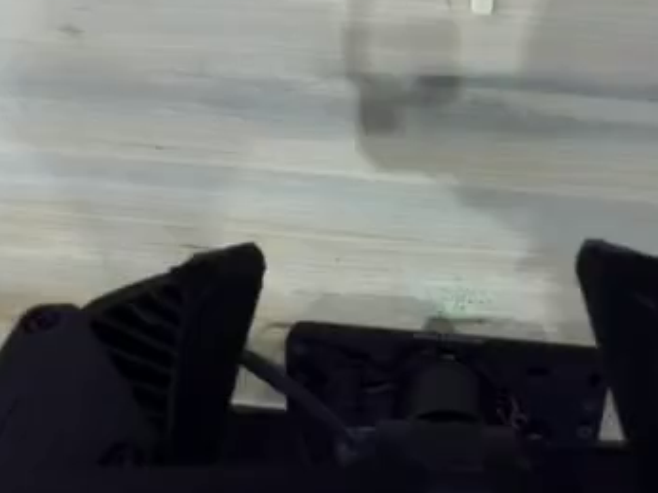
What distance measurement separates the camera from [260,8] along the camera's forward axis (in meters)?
0.36

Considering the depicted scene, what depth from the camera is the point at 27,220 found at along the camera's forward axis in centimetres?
44.3

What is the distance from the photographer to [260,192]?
409 millimetres

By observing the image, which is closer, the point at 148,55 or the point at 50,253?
the point at 148,55

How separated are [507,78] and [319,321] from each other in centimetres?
18.8

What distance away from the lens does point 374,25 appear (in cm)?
35.6

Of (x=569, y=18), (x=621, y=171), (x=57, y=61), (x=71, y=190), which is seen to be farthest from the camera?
(x=71, y=190)

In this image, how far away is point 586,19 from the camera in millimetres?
335

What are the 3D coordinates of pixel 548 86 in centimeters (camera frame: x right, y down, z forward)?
(11.6, -8.5, 35.3)

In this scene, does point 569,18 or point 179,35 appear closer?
point 569,18

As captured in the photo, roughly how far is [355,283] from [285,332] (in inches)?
2.31

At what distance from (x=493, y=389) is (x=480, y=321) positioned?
0.04 m

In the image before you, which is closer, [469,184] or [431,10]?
[431,10]

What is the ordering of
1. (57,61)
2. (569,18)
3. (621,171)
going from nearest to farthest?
(569,18) < (621,171) < (57,61)

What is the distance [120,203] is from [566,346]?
0.925ft

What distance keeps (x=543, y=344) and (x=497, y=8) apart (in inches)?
7.97

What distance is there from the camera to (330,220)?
40.9 cm

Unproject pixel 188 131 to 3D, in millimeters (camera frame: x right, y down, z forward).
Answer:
(-78, -65, 400)

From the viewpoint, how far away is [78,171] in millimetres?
423

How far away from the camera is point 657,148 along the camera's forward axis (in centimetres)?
35.7

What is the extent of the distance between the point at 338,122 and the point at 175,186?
0.10m

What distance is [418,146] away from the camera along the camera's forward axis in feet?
1.25

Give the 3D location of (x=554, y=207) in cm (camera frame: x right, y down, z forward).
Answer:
(12.8, -2.2, 38.1)
